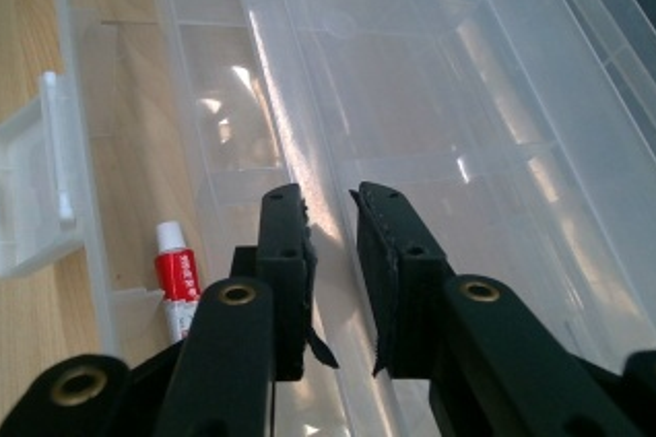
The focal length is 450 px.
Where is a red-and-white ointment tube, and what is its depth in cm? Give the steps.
Position in the image: (176, 260)
Edges: (161, 284), (197, 276)
Span in pixels = √((197 − 161)² + (284 − 276)²) = 37 px
Actual span ≈ 1.9 cm
Depth = focal length × actual span ÷ span in pixels = 450 × 1.9 ÷ 37 = 23.1 cm
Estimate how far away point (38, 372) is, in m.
0.209
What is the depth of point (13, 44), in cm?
27.8
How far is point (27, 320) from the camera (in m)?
0.217
